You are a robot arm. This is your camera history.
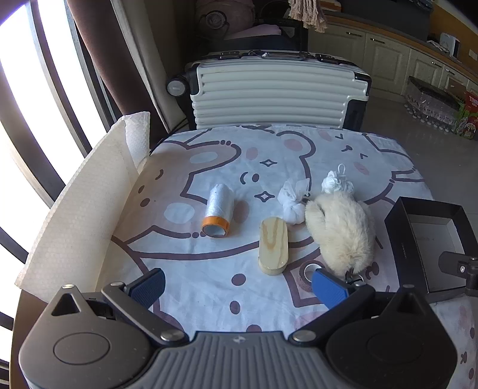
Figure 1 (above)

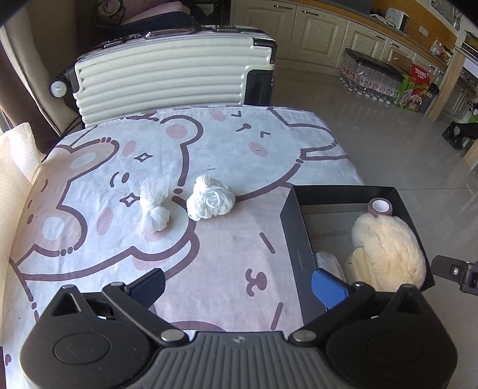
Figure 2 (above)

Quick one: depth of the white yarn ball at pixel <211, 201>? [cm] 29.8 cm
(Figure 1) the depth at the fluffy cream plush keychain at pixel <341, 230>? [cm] 29.0 cm
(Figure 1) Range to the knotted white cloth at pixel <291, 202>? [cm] 37.0 cm
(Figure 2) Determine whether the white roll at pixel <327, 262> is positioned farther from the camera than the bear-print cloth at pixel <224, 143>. nope
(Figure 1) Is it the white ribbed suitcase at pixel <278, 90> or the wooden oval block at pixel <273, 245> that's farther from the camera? the white ribbed suitcase
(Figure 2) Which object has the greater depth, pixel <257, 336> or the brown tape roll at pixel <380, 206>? the brown tape roll at pixel <380, 206>
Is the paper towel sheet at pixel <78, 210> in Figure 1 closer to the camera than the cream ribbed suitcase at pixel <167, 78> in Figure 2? yep
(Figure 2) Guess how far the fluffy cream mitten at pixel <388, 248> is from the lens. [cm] 25.1 cm
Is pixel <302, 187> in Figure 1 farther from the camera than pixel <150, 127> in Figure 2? nope
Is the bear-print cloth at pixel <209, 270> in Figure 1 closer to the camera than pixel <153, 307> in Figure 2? nope
